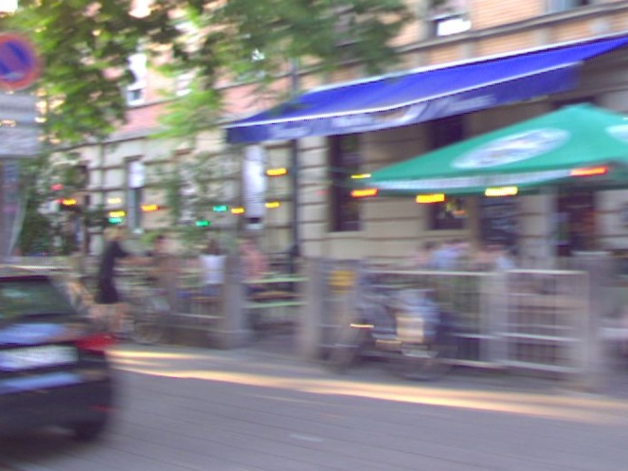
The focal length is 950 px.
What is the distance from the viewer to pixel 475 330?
10.1m

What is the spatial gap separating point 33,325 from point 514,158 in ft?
17.7

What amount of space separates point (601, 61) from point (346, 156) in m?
7.24

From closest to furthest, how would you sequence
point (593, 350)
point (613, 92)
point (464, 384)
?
1. point (593, 350)
2. point (464, 384)
3. point (613, 92)

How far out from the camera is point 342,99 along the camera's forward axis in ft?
66.1

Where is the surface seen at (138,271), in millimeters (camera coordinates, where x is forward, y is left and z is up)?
(14672, 2570, -519)

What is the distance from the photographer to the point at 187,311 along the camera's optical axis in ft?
45.2

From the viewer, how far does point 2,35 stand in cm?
1054

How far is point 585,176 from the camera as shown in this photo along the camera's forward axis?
352 inches

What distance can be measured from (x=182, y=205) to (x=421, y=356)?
13363mm

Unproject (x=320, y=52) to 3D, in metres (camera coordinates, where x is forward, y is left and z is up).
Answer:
(15.87, -0.15, 2.96)

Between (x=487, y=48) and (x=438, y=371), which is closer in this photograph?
(x=438, y=371)

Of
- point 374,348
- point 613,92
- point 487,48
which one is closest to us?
point 374,348

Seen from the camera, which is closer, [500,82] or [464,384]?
[464,384]

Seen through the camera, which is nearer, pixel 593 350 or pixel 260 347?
pixel 593 350

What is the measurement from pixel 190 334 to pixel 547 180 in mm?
6067

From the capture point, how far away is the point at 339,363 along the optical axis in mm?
10881

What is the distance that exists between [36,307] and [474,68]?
12221 mm

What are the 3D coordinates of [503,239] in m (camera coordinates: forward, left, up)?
(17.57, -3.59, -0.07)

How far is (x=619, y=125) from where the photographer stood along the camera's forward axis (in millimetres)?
10610

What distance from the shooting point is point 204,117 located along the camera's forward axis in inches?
792

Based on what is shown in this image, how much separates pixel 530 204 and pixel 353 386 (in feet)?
28.3

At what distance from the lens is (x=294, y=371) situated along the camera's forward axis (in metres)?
10.8
